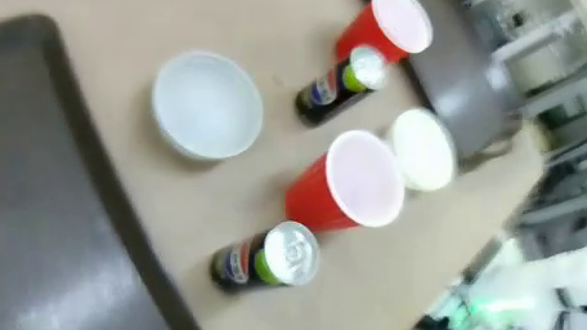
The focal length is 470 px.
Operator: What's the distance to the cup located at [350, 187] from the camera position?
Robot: Around 45 centimeters
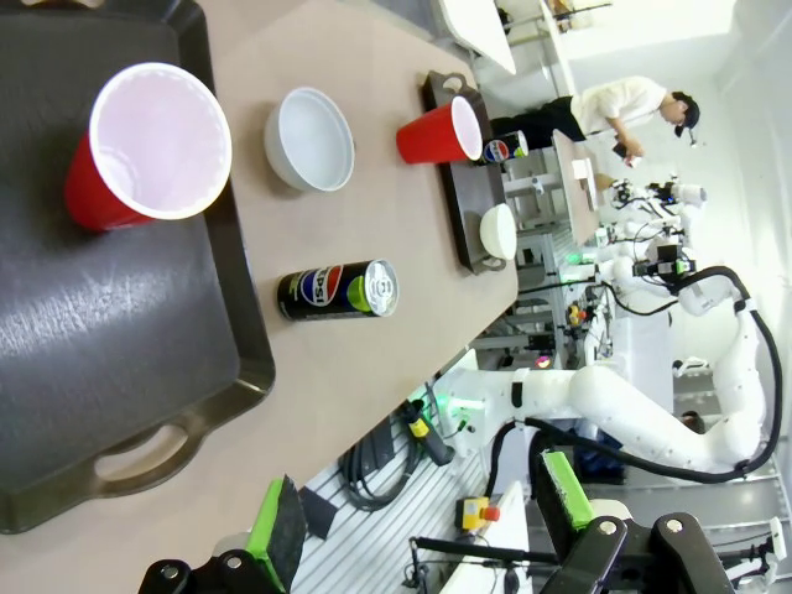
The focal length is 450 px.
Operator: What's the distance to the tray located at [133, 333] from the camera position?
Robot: Around 30 centimeters
